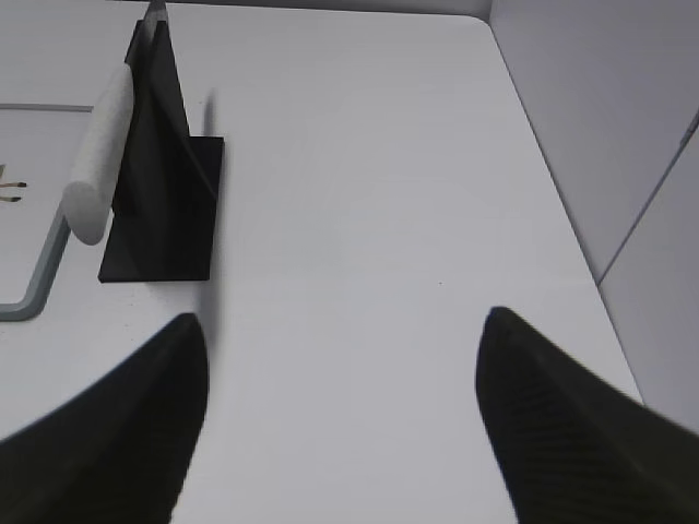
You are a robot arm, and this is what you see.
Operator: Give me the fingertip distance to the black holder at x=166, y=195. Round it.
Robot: 12 inches.
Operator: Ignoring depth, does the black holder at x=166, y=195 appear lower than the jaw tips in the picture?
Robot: No.
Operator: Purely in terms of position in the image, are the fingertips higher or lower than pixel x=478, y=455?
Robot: Higher.
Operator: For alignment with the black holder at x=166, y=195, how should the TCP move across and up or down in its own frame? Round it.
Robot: Left 5 inches / down 2 inches.
